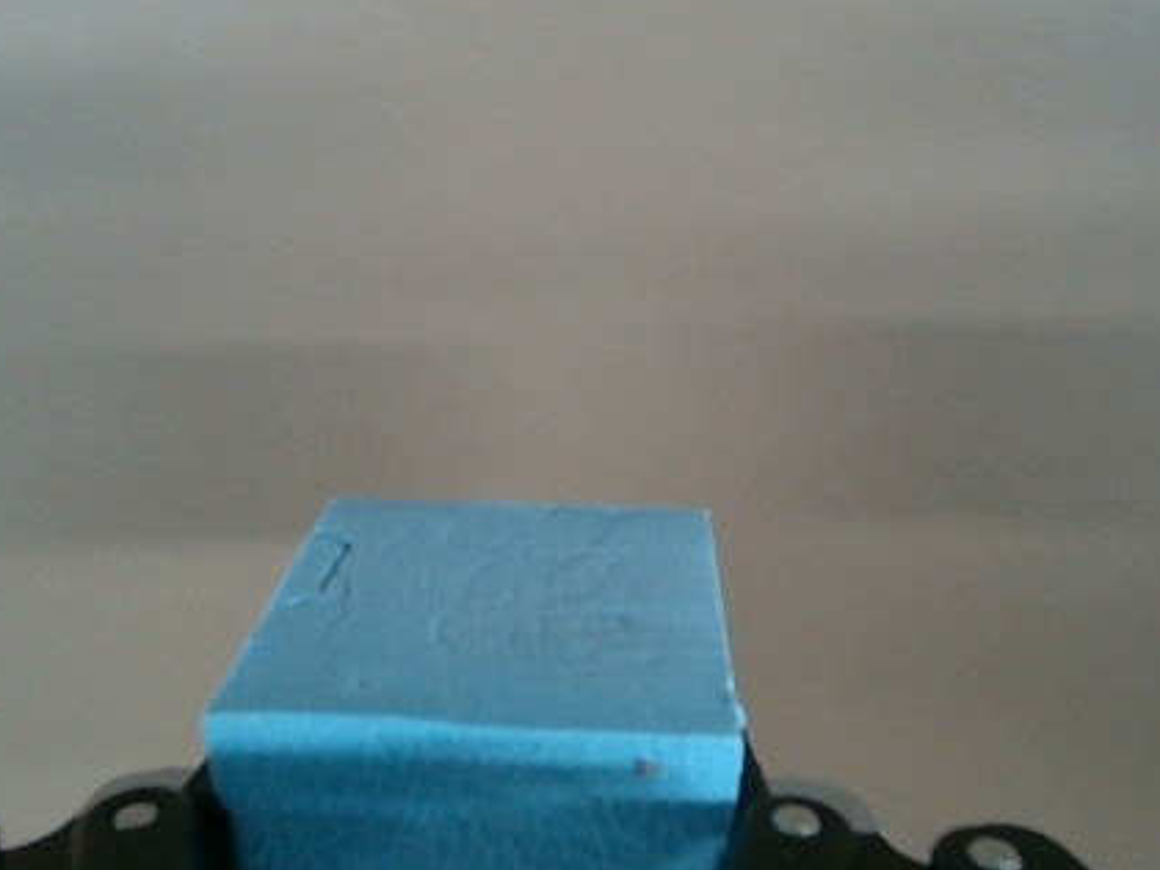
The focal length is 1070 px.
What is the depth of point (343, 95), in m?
0.296
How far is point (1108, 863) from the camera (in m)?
0.358
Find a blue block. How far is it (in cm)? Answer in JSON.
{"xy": [476, 725], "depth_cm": 11.5}
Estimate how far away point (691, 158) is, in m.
0.294
